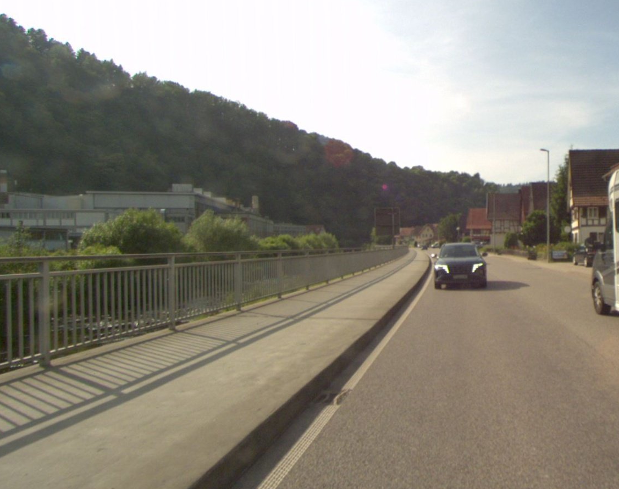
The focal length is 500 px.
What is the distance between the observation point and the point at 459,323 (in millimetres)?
10435

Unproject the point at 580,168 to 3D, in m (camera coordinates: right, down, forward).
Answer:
(25.16, -7.24, 42.03)

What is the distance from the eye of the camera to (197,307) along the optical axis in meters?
9.55

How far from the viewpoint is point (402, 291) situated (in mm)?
15897

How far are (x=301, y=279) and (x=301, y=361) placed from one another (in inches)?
322

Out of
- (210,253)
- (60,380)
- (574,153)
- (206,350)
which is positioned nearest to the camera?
(60,380)

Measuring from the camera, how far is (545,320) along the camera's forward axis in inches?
385

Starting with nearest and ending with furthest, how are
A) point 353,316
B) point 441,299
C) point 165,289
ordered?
point 165,289
point 353,316
point 441,299

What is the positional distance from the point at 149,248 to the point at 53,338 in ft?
195

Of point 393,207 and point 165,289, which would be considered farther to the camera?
point 393,207

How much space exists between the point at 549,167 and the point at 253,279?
2759 centimetres

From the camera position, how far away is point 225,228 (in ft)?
284

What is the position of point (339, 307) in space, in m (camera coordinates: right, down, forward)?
(0.84, 1.52, 12.35)

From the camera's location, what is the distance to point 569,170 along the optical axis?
48.4 meters

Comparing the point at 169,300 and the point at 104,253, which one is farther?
the point at 104,253

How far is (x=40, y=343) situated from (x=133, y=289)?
1648mm

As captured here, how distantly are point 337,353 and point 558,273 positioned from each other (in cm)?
2048

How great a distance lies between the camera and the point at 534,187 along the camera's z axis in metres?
62.2

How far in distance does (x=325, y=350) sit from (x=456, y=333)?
305cm

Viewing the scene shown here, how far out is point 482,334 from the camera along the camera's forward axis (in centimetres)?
891

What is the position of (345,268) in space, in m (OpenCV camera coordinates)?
(1.65, 0.98, 20.71)

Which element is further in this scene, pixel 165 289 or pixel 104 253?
pixel 104 253

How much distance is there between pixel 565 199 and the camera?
4805cm
